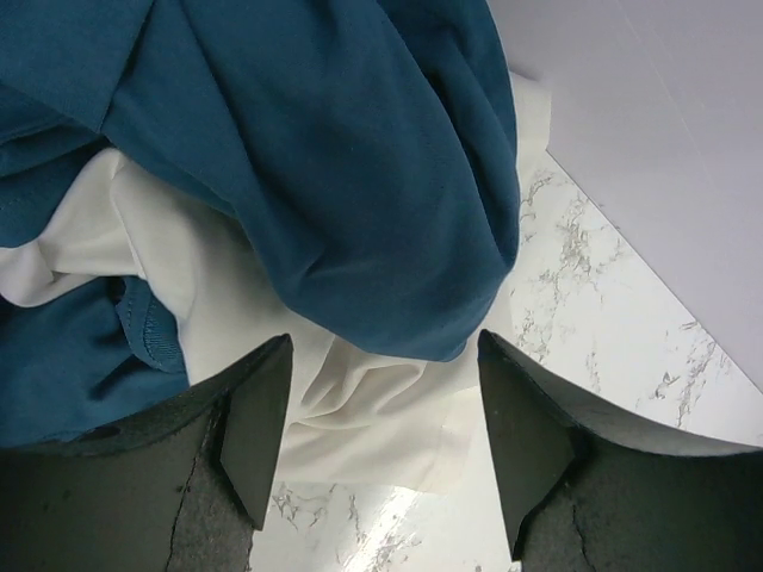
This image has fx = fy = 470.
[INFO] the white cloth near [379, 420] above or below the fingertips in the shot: below
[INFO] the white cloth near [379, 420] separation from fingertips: 88 mm
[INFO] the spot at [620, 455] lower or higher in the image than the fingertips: lower
